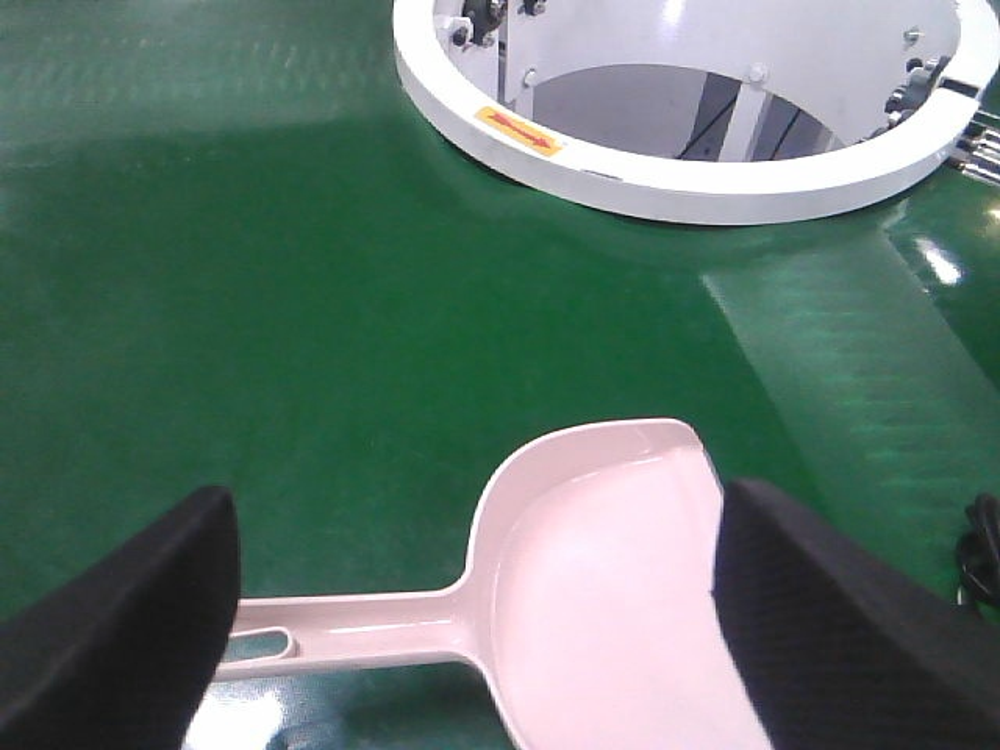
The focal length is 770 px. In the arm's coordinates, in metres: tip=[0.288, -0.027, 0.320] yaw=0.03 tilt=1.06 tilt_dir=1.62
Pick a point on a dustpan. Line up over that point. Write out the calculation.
Dustpan: at (624, 578)
Going straight down, the gripper lands: below the picture
Error right in the picture ≈ 0.079 m
Error up in the picture ≈ 0.112 m
Picture right, in the arm's axes = (cos(yaw), sin(yaw)) = (cos(0.03), sin(0.03)) = (1.000, 0.030)
Picture up, in the arm's axes = (-sin(yaw), cos(yaw)) = (-0.030, 1.000)
Move = error right × picture right + error up × picture up = 0.079 × (1.000, 0.030) + 0.112 × (-0.030, 1.000) = (0.076, 0.114) m
Goal = tip + move = (0.288, -0.027) + (0.076, 0.114) = (0.364, 0.087) m
Distance to move = √(0.076² + 0.114²) = 0.137 m
Lined up before moving (within 0.02 m)? 0.137 ≥ 0.02, so no
